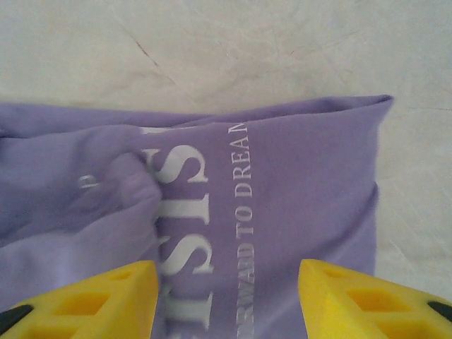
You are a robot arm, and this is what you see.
Q1. Along the line the hand is pointing, how far ahead of the fingertips does the lavender-purple fabric t-shirt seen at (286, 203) lie? (Unit: cm)
A1. Roughly 5.4 cm.

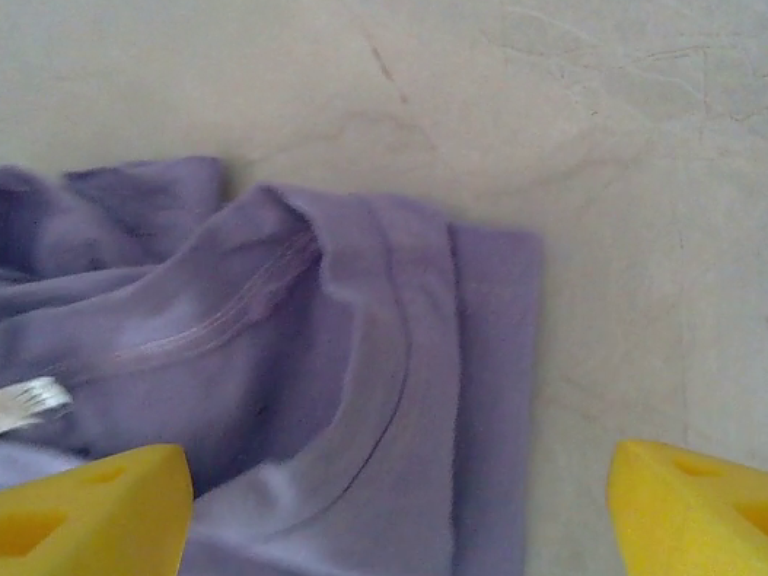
Q2. Along the line the hand is pointing, how far ahead of the fingertips does the cloth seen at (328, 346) lie? (Unit: cm)
A2. Roughly 4.4 cm.

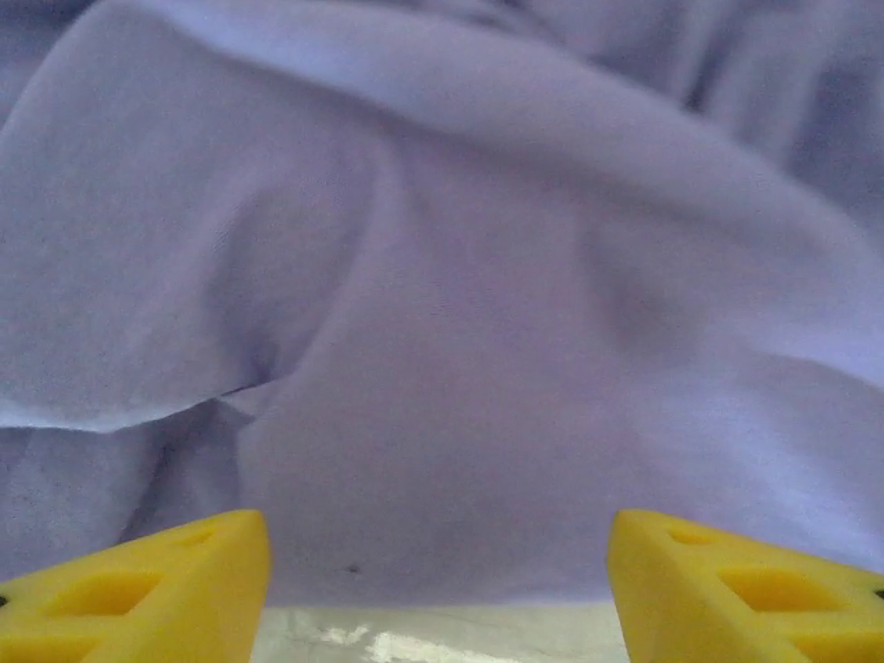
Q3. Along the line the hand is pointing, how far ahead of the fingertips does the lavender fabric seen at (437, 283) lie? (Unit: cm)
A3. Roughly 6.8 cm.

